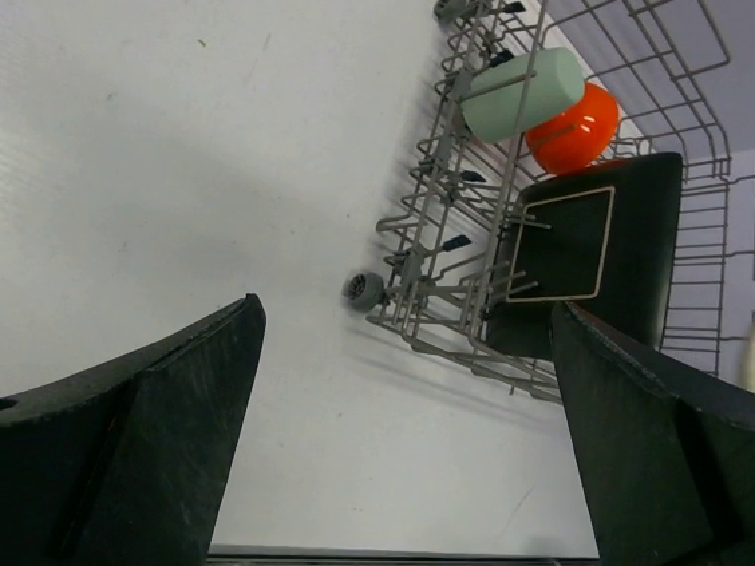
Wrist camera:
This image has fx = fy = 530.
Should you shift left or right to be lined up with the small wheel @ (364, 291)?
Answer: Left
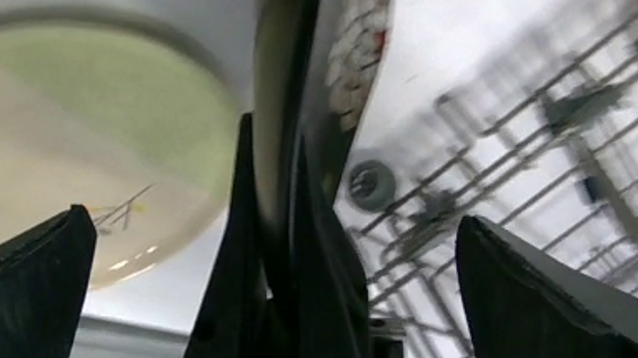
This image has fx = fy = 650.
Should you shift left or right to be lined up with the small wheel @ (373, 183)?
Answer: Right
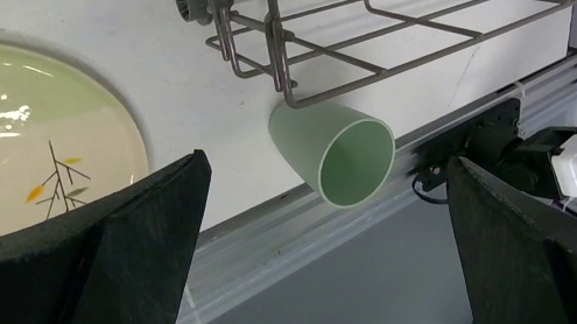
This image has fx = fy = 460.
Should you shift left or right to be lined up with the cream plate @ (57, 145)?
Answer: Left
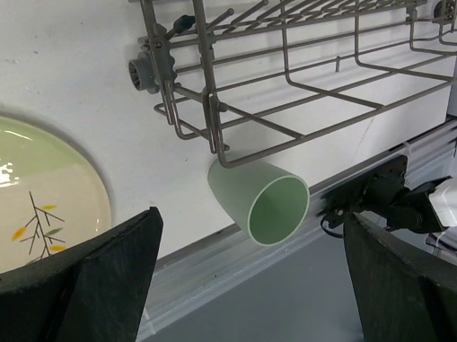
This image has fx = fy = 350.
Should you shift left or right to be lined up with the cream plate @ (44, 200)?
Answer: Left
